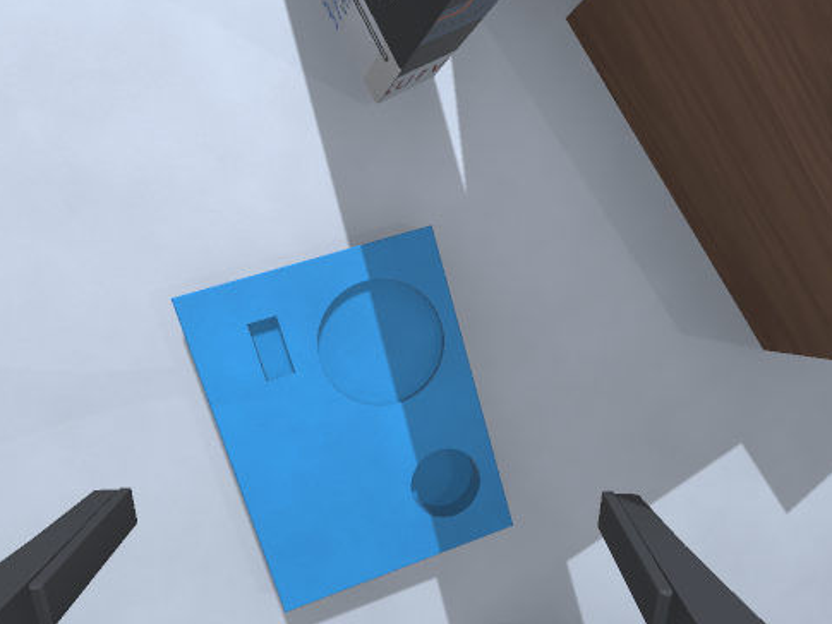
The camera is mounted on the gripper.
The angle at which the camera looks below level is 78°.
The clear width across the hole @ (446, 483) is 25mm.
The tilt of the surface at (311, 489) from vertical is 90°.
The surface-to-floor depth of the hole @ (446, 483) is 10mm.
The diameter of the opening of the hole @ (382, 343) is 43mm.
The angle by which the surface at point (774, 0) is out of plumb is 90°.
